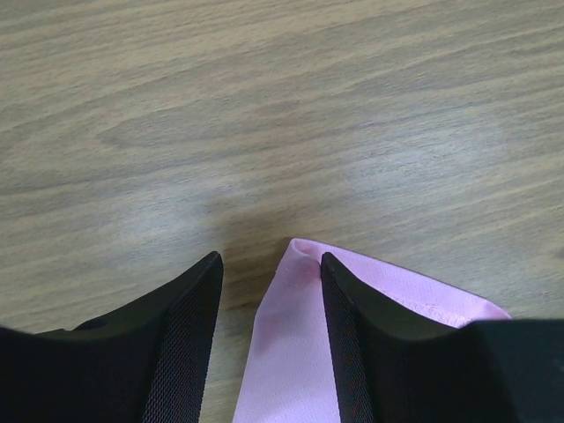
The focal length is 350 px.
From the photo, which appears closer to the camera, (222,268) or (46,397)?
(46,397)

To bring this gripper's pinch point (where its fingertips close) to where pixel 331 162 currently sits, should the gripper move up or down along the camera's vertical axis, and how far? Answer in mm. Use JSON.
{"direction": "up", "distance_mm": 43}

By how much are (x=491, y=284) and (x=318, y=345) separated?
88 mm

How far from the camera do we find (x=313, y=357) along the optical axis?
16.5 cm

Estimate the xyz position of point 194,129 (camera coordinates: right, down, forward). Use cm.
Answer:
(-4.0, -3.8, 15.3)

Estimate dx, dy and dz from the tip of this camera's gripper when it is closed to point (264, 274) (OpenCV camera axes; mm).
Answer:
(-3, 8, 11)

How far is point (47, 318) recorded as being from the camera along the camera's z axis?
0.16 metres

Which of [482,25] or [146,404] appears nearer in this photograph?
[146,404]

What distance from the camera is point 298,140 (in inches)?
6.08

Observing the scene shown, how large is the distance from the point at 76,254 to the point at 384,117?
0.503ft

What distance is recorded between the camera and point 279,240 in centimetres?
15.9

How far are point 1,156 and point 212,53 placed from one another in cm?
10.4

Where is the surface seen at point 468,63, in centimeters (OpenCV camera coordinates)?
(8.3, -6.8, 15.3)

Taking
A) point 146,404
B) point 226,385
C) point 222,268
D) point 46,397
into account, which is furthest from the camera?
point 226,385

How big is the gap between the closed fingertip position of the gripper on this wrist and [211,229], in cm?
3.1

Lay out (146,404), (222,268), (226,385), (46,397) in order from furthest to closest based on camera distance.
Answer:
(226,385) > (222,268) > (146,404) > (46,397)

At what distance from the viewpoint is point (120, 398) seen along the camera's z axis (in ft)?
0.20

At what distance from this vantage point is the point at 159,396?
75mm

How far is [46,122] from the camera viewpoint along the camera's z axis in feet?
0.49

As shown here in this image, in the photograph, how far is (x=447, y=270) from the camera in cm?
16.3

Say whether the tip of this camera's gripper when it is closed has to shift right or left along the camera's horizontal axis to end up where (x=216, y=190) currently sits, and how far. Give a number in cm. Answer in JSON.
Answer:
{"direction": "left", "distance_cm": 2.4}

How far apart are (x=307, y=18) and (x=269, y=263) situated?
0.11 m

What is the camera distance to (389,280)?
161 millimetres

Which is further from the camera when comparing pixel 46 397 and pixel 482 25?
pixel 482 25

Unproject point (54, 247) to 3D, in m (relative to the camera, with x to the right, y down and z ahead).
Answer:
(-0.105, 0.014, 0.156)

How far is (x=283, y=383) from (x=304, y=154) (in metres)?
0.11

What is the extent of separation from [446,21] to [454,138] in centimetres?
5.1
